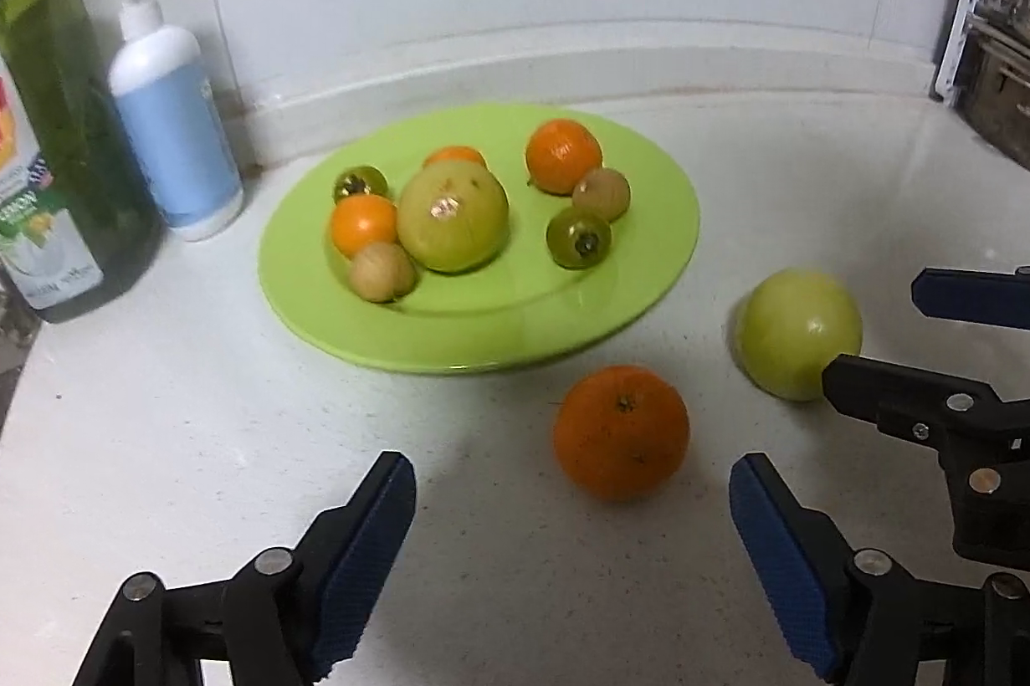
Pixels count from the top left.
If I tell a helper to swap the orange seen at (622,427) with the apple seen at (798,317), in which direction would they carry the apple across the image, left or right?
Left

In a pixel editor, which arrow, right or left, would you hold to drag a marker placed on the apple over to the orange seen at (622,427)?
Left

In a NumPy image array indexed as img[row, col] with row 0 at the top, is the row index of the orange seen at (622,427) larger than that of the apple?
Yes

